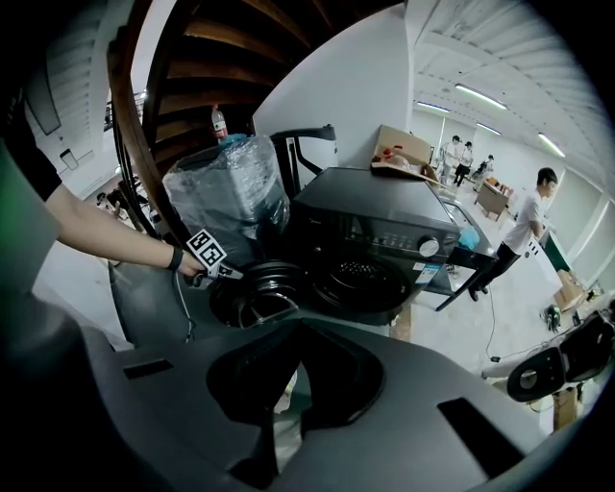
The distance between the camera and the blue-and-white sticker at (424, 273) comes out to 44.6 centimetres.
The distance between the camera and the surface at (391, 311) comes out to 71.5 centimetres.
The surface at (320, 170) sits 118.1 centimetres from the camera.
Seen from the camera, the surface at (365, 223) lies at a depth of 42.1 centimetres.
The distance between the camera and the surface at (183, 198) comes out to 66.3 centimetres.
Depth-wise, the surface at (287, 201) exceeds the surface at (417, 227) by 70.2 centimetres.
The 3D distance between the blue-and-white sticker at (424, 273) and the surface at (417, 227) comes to 21.0 centimetres.
